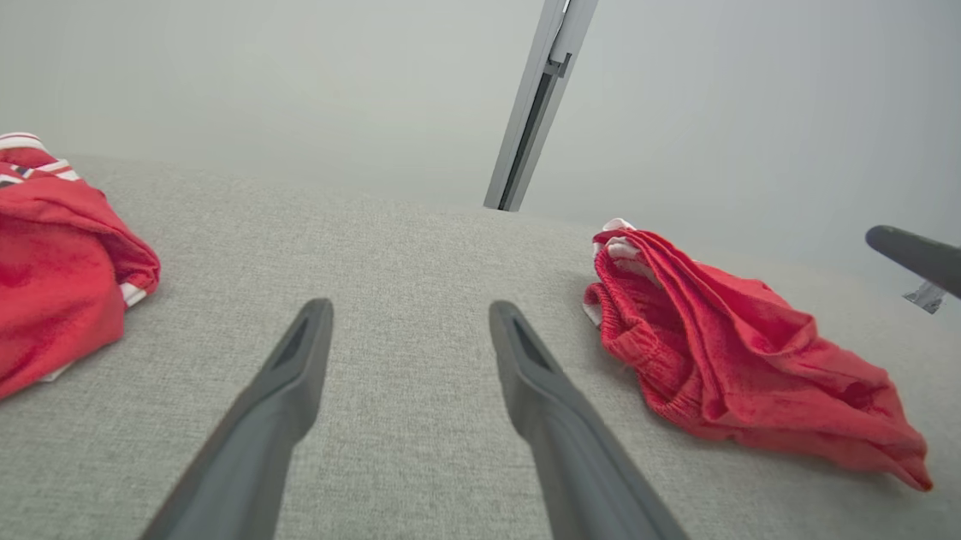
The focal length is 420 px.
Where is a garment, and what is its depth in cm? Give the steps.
Position in the image: (733, 357)
Edge pixels: (727, 440), (788, 305)
Size in pixels = sqrt((788 - 727)^2 + (440 - 305)^2) = 148 px
Physical size ≈ 7.6 cm
Distance from the camera = focal length * physical size / size in pixels = 420 * 7.6 / 148 = 21.6 cm
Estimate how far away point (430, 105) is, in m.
0.65
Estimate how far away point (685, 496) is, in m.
0.19
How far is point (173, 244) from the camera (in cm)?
27.5
